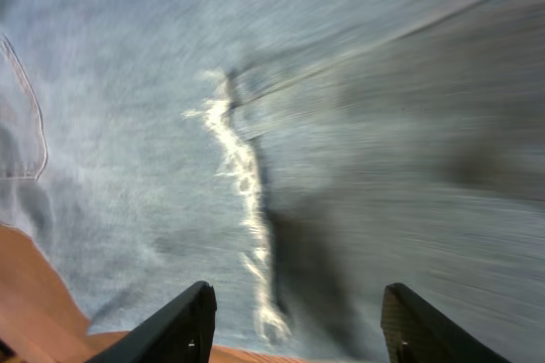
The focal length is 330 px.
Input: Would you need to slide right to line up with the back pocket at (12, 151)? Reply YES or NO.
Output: NO
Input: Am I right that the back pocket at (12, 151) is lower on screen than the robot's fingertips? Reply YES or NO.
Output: NO
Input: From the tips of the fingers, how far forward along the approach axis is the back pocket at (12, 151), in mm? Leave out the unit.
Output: 218
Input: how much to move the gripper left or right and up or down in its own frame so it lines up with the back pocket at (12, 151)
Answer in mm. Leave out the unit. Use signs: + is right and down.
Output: (-273, 32)
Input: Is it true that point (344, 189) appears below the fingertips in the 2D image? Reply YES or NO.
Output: NO
